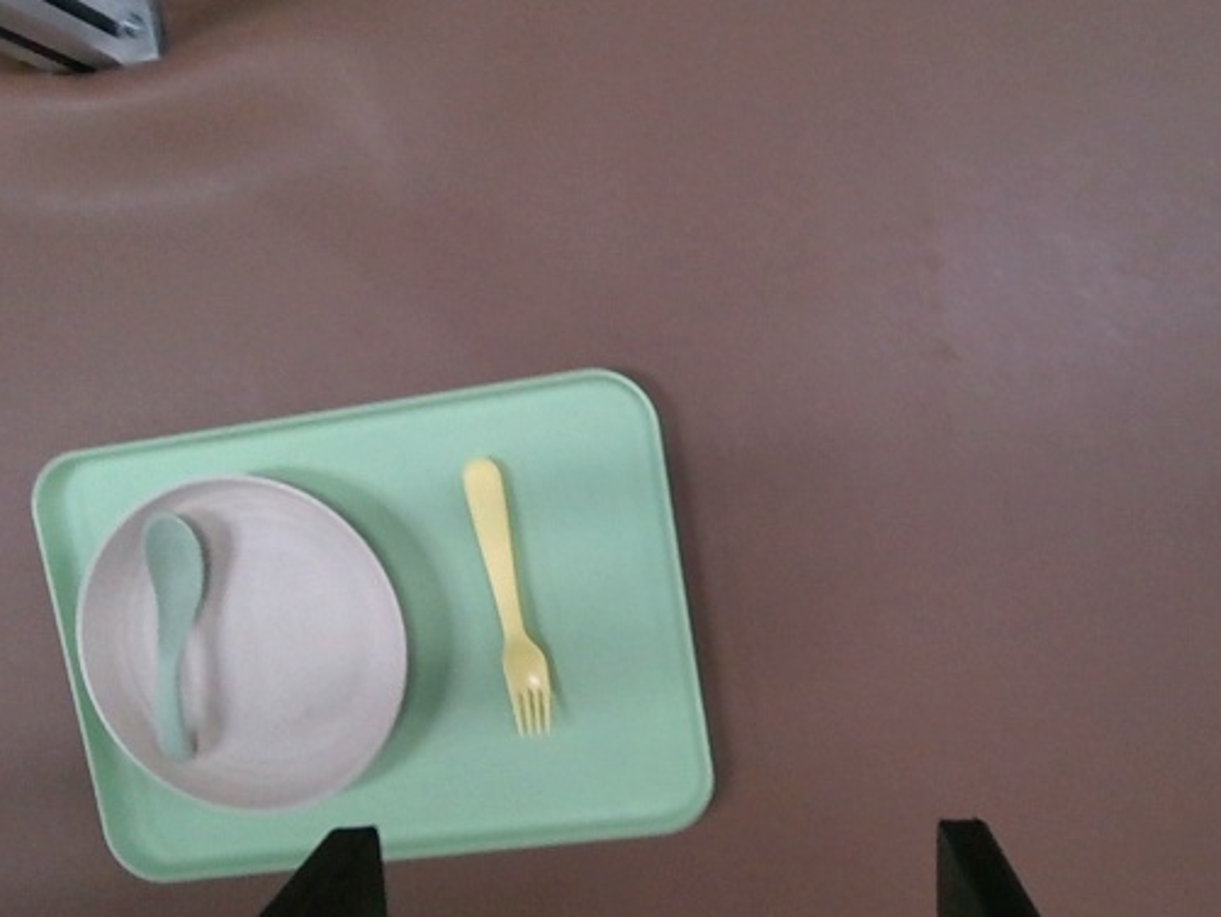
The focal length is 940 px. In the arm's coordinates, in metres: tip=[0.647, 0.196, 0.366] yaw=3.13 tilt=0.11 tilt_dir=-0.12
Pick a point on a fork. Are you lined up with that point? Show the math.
Fork: at (526, 665)
Spot straight below the gripper: (771, 533)
Error right in the image ≈ -0.140 m
Error up in the image ≈ -0.076 m
Image right, in the arm's axes = (cos(yaw), sin(yaw)) = (cos(3.13), sin(3.13)) = (-1.000, 0.012)
Image up, in the arm's axes = (-sin(yaw), cos(yaw)) = (-0.012, -1.000)
Move = error right × image right + error up × image up = -0.140 × (-1.000, 0.012) + (-0.076) × (-0.012, -1.000) = (0.141, 0.074) m
Goal = tip + move = (0.647, 0.196) + (0.141, 0.074) = (0.788, 0.270) m
Distance to move = √(0.141² + 0.074²) = 0.159 m
Lined up (within 0.02 m)? 0.159 ≥ 0.02, so no
